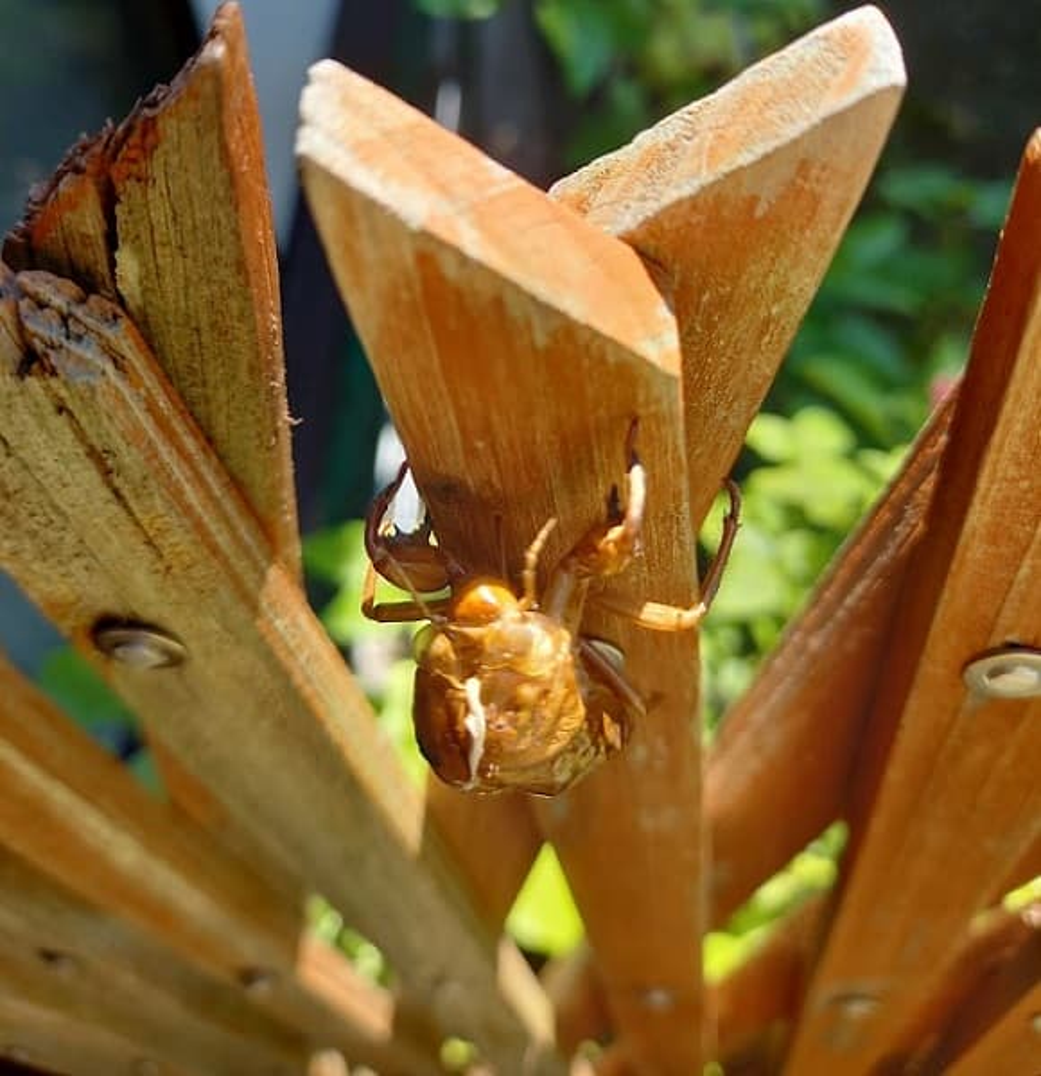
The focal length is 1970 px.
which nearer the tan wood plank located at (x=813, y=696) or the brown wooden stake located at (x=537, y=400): the brown wooden stake
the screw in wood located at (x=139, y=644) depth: 16.9 cm
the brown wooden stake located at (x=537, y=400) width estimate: 2.5 cm
